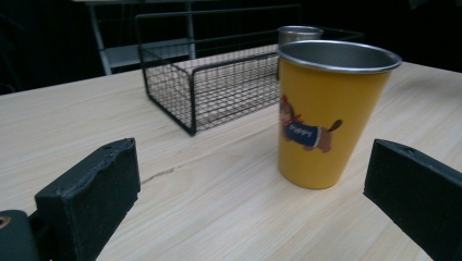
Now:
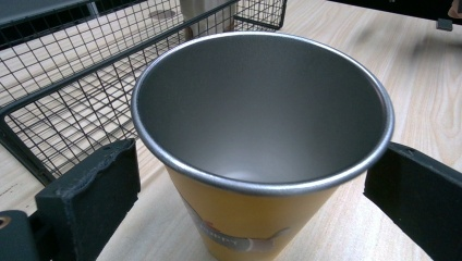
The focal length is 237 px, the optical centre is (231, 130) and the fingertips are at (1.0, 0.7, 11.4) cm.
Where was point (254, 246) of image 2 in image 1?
[320, 138]
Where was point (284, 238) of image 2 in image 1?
[340, 146]
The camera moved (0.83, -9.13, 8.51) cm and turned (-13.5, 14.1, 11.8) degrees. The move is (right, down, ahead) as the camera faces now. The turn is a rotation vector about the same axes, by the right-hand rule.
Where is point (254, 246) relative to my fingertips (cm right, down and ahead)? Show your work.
In image 1: (320, 138)
Lens distortion: small
Corrected for the turn = (320, 138) rotated by (13.5, -14.1, -11.8) degrees = (254, 71)
Shift in y = 71 - 246 = -175 px
Pixels from centre = 71 - 130 = -59 px
Depth = (focal length * move down - pixels from centre * move ahead) / shift = (237 * (-9.13) - (-59) * 8.51) / (-175) = (-2163.81 - (-502.09)) / (-175) = -1661.72 / (-175) = 9.5 cm
Right of the camera = (x - centre x) * depth / focal length = (254 - 231) * 9.5 / 237 = 0.9 cm
Down from the camera = (y - centre y) * depth / focal length = (246 - 130) * 9.5 / 237 = 4.6 cm
Offset = (right, down, depth) - fingertips = (0.9, 4.6, 9.5) - (1.0, 0.7, 11.4) = (-0.1, 3.9, -1.9) cm
Is that point where the fingertips would close? no
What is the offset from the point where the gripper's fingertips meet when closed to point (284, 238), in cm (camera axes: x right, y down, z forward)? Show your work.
In image 1: (340, 146)
Lens distortion: small
Corrected for the turn = (340, 146) rotated by (13.5, -14.1, -11.8) degrees = (272, 75)
Shift in y = 75 - 238 = -163 px
Pixels from centre = 75 - 130 = -55 px
Depth = (focal length * move down - pixels from centre * move ahead) / shift = (237 * (-9.13) - (-55) * 8.51) / (-163) = (-2163.81 - (-468.05)) / (-163) = -1695.76 / (-163) = 10.4 cm
Right of the camera = (x - centre x) * depth / focal length = (284 - 231) * 10.4 / 237 = 2.3 cm
Down from the camera = (y - centre y) * depth / focal length = (238 - 130) * 10.4 / 237 = 4.7 cm
Offset = (right, down, depth) - fingertips = (2.3, 4.7, 10.4) - (1.0, 0.7, 11.4) = (1.3, 4.0, -1.0) cm
Is that point where the fingertips would close? no
